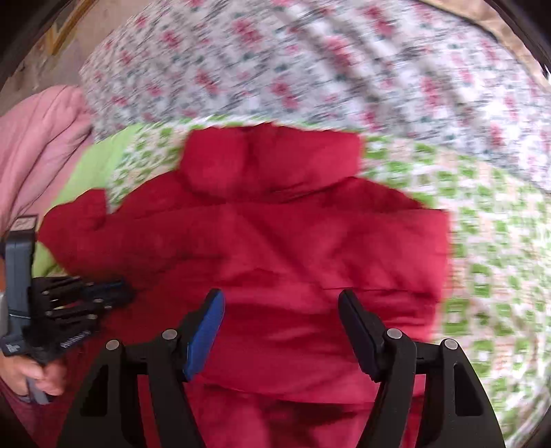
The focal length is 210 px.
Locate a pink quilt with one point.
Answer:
[37,145]

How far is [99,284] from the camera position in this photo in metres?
0.166

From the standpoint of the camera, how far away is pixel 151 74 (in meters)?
0.278

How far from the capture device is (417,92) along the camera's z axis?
208 mm

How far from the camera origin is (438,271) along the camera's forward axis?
14.0 cm

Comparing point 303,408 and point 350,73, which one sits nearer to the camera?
point 303,408

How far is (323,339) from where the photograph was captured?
13.9 centimetres

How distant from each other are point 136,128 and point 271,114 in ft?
1.136

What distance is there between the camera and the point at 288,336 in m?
0.144

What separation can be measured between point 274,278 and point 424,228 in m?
0.136

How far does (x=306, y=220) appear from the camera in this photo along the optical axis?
0.173 meters

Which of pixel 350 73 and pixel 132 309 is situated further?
pixel 350 73

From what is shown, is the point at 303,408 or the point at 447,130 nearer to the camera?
the point at 303,408

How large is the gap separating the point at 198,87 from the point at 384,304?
1.413 feet

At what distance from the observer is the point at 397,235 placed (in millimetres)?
147

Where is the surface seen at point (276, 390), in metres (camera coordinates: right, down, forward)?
(-0.002, 0.103, 0.115)

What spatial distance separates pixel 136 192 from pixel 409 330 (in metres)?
0.405

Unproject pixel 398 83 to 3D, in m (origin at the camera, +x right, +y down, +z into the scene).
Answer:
(0.172, -0.220, 0.210)
